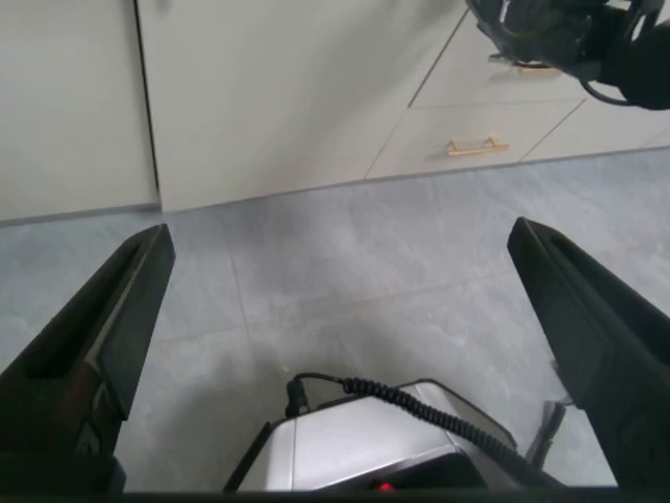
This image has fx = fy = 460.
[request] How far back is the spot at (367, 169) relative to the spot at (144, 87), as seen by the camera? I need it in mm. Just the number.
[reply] 372
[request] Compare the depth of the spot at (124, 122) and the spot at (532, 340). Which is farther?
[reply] spot at (532, 340)
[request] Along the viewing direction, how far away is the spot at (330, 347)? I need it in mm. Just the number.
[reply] 870
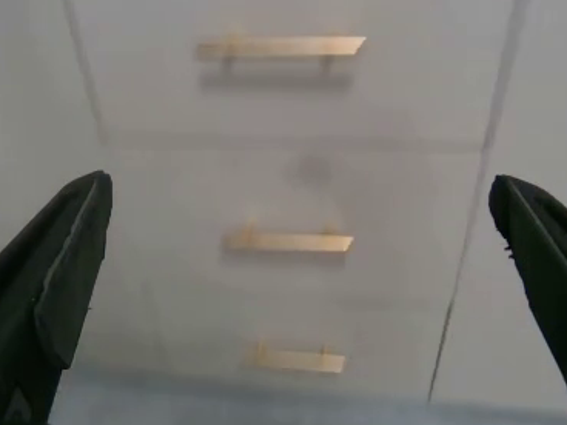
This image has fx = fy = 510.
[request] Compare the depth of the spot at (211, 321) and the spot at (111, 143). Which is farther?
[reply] spot at (211, 321)
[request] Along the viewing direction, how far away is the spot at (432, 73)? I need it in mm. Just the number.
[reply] 478
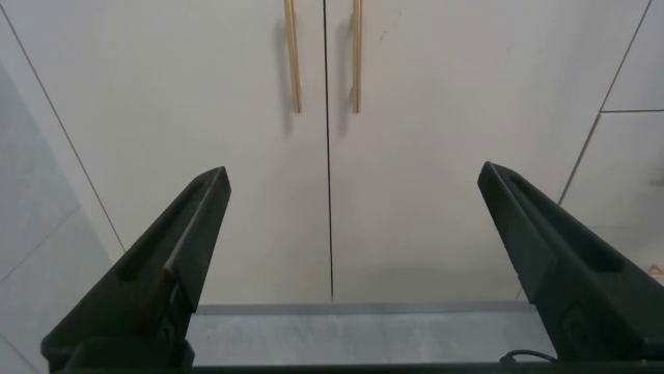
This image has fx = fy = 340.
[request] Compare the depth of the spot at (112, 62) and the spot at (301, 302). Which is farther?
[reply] spot at (301, 302)
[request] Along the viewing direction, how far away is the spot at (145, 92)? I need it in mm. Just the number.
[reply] 471
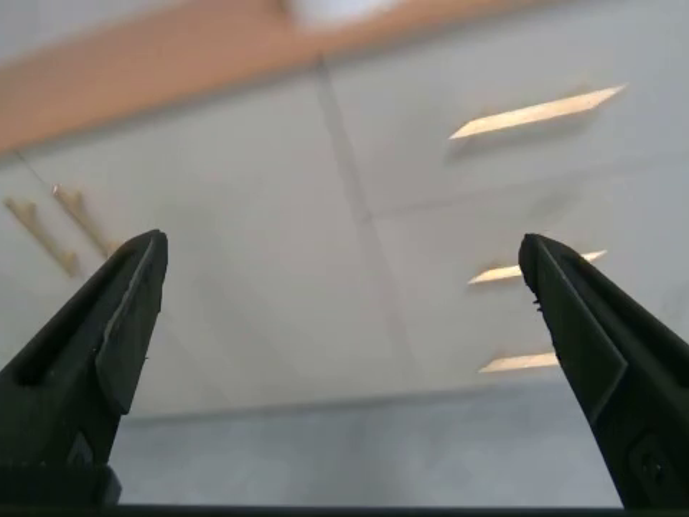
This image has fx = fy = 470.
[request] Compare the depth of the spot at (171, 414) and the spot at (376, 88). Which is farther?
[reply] spot at (171, 414)
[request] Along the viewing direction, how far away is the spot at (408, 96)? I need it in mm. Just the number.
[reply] 525
